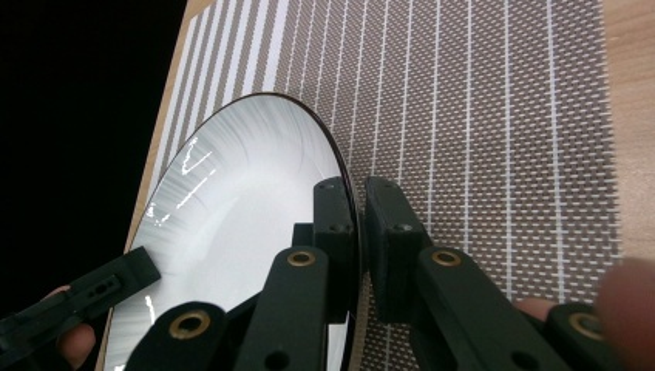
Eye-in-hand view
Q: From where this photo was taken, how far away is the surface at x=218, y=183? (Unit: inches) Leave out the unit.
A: 7.8
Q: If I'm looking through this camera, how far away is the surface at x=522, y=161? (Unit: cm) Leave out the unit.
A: 10.4
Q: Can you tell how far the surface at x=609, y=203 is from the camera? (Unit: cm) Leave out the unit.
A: 8.8
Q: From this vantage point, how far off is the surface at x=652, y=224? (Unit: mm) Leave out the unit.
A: 82
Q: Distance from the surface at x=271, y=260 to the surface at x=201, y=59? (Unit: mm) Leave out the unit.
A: 203
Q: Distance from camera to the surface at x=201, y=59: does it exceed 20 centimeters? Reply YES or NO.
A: YES.
